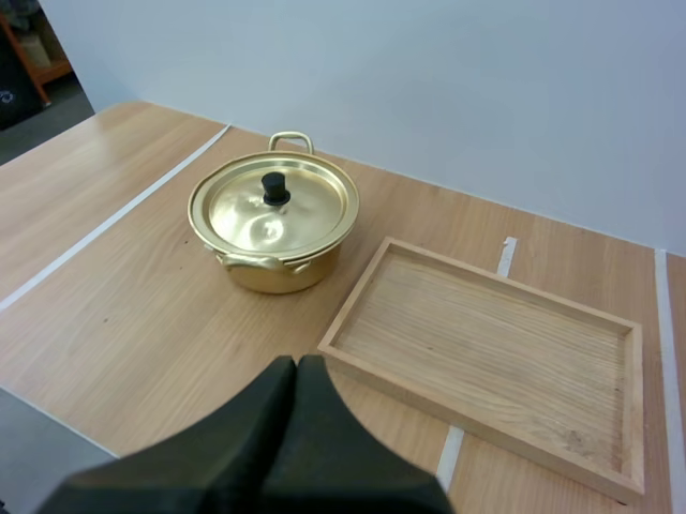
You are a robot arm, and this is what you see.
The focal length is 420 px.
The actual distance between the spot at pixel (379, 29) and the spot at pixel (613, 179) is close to 308 millimetres.
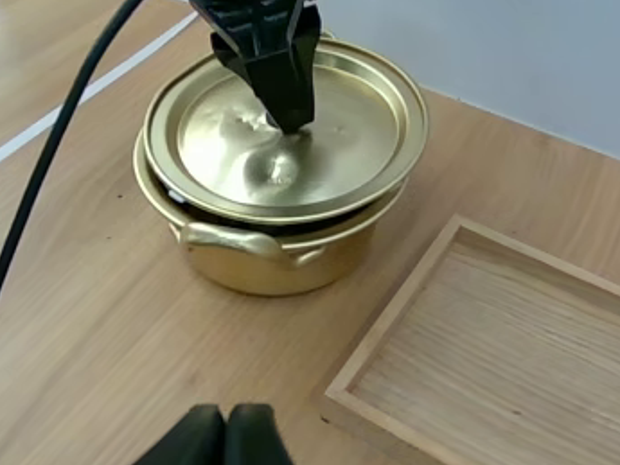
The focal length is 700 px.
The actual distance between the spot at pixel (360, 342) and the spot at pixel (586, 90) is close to 263 millimetres.
